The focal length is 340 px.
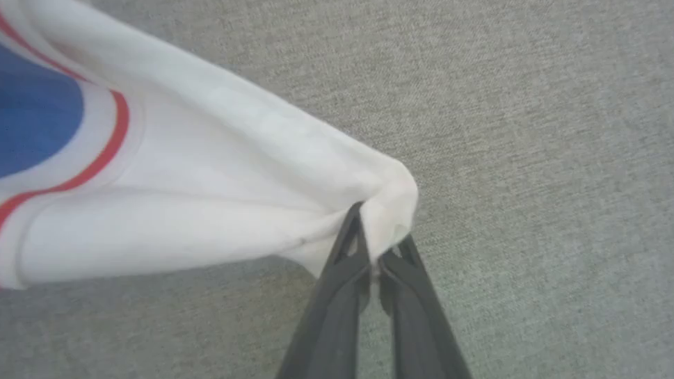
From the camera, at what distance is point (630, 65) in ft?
0.392

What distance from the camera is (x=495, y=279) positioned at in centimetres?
11.8

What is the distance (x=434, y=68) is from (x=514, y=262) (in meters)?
0.076

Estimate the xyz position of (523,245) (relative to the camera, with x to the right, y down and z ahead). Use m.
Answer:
(0.067, 0.020, 0.119)

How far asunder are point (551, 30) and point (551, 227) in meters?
0.074

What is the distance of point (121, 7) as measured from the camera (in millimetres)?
125

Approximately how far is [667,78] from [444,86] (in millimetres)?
88

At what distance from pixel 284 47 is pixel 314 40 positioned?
1.1cm

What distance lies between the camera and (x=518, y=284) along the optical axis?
0.388 ft

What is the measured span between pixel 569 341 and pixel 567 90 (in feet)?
0.299

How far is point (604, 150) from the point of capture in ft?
0.390

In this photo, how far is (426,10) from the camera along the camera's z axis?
12.2cm

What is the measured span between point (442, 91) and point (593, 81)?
0.192 ft

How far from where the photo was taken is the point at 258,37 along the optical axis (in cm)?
12.3

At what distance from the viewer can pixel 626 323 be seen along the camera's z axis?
113 millimetres

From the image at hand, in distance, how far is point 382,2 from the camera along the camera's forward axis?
0.122 metres

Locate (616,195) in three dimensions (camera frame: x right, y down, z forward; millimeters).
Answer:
(102, 2, 117)

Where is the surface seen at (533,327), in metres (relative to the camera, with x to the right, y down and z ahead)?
(0.069, 0.049, 0.117)
